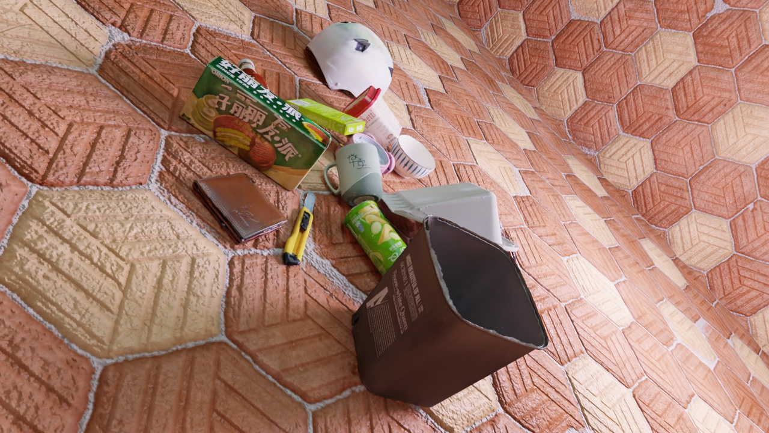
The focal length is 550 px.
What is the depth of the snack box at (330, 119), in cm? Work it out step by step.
Opposite edges: (286, 101), (363, 131)
Actual span across the view ≈ 17.7 cm
Apparent span = √((363 − 286)² + (131 − 101)²) = 83 px
Distance = focal length × actual span / apparent span = 550 × 17.7 / 83 = 117.3 cm
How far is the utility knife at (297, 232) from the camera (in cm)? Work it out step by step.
Opposite edges: (310, 191), (289, 265)
Actual span across the view ≈ 13.0 cm
Apparent span = √((310 − 289)² + (265 − 191)²) = 77 px
Distance = focal length × actual span / apparent span = 550 × 13.0 / 77 = 92.9 cm
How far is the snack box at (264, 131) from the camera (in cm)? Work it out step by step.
Opposite edges: (196, 83), (313, 165)
Actual span across the view ≈ 25.0 cm
Apparent span = √((313 − 196)² + (165 − 83)²) = 143 px
Distance = focal length × actual span / apparent span = 550 × 25.0 / 143 = 96.2 cm
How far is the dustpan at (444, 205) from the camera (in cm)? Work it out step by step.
Opposite edges: (381, 199), (514, 243)
Actual span across the view ≈ 28.3 cm
Apparent span = √((514 − 381)² + (243 − 199)²) = 140 px
Distance = focal length × actual span / apparent span = 550 × 28.3 / 140 = 111.2 cm
